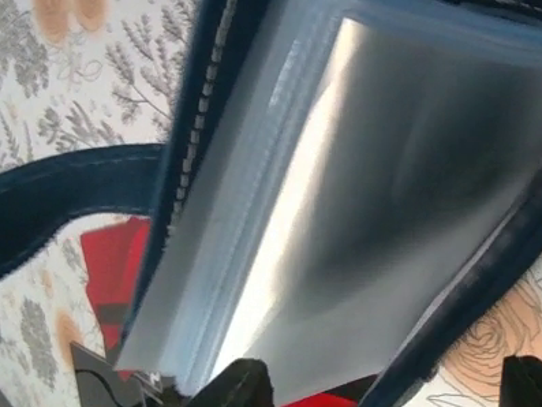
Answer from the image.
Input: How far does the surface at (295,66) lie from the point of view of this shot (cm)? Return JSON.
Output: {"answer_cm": 7.8}
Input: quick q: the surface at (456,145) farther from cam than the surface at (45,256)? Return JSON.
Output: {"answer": false}
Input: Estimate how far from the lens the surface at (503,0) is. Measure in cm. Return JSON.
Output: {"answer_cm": 8.0}
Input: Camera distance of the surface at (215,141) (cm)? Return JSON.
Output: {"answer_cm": 9.1}
